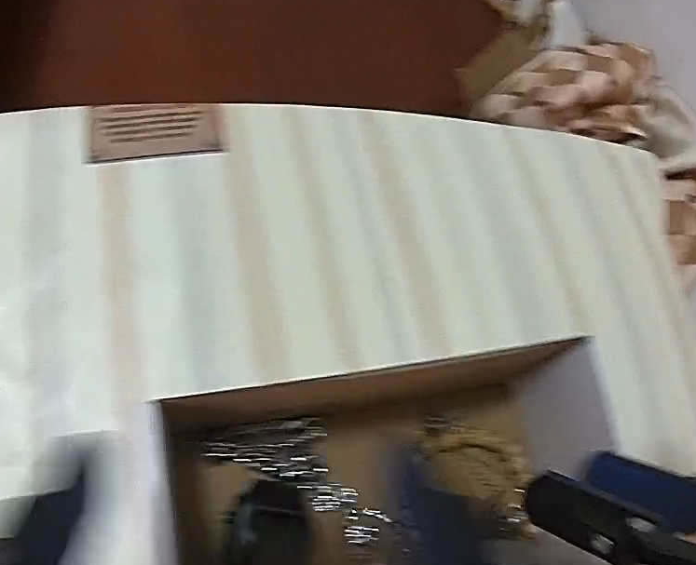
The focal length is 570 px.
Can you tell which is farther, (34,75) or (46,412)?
(34,75)

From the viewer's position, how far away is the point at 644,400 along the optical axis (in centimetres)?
30.5

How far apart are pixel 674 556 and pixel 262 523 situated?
0.441ft

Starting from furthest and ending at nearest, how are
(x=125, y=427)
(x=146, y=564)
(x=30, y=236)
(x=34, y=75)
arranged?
1. (x=34, y=75)
2. (x=30, y=236)
3. (x=125, y=427)
4. (x=146, y=564)

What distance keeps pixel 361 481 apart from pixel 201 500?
0.071 m

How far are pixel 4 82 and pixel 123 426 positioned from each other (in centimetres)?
83.0

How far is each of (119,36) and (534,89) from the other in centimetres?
68.8

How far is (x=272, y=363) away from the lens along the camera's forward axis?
0.841 feet

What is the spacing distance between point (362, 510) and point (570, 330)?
0.156 metres

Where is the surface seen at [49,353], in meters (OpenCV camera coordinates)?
(-0.133, 0.032, 0.231)

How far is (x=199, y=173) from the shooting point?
11.26 inches

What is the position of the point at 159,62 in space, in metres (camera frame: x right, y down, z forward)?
(-0.304, -0.374, 0.874)

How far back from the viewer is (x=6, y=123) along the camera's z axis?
269 mm

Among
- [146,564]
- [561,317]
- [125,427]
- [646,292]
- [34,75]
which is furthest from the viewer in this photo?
[34,75]

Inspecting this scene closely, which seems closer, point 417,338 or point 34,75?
point 417,338

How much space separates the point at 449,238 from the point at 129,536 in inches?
8.62

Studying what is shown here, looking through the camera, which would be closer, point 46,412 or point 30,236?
point 46,412

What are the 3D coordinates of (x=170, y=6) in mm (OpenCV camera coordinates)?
(-309, -518, 935)

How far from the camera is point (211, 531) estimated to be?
0.218m

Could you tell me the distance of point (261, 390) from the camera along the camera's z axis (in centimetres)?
18.4

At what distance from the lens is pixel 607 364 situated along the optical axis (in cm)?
30.7

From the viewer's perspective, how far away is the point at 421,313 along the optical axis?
0.287m

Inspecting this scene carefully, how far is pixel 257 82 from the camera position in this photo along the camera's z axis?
90.3cm
